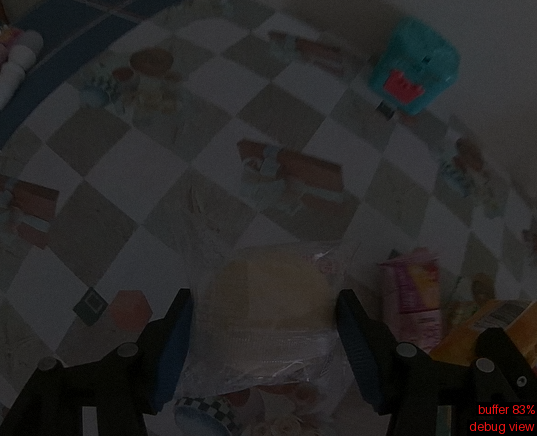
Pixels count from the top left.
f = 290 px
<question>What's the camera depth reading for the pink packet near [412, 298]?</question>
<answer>17.8 cm.</answer>
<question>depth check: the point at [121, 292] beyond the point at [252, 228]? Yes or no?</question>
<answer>No.</answer>
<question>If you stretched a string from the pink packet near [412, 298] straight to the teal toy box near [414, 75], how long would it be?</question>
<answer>20.8 cm.</answer>
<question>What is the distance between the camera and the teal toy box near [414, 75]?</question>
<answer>23.0 cm.</answer>
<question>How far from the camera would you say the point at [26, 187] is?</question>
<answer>17.5 cm.</answer>
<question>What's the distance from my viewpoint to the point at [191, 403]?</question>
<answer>15.8 cm.</answer>
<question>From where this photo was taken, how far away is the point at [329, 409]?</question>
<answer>17.3 cm.</answer>
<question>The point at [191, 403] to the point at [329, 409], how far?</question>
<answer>10.0 cm.</answer>
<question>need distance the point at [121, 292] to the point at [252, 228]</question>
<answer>10.4 cm.</answer>
